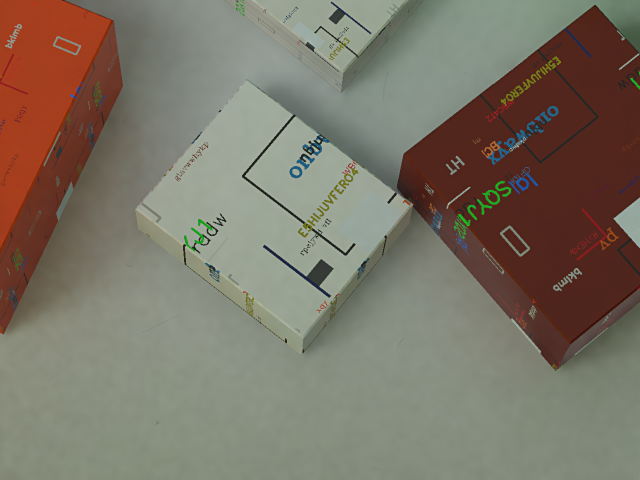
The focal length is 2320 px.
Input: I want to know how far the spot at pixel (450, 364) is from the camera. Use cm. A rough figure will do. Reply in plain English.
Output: The depth is 96 centimetres.
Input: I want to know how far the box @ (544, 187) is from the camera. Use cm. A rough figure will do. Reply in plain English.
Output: The depth is 94 centimetres.
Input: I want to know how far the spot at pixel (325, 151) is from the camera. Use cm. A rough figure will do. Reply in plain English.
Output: The depth is 96 centimetres.
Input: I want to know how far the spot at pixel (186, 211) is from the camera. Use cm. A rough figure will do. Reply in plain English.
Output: The depth is 95 centimetres.
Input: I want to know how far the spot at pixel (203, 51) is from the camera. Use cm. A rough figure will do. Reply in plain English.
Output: The depth is 100 centimetres.
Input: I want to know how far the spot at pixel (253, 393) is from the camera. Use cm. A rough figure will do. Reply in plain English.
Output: The depth is 96 centimetres.
